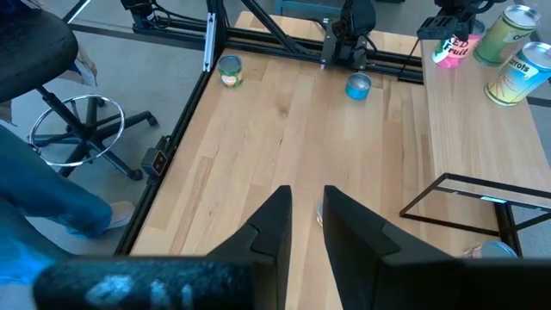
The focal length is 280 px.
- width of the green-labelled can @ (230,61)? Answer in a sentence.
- To grasp the green-labelled can @ (230,61), the gripper must open about 5.8 cm.
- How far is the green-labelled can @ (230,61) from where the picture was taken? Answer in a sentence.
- The camera is separated from the green-labelled can @ (230,61) by 72.3 cm.
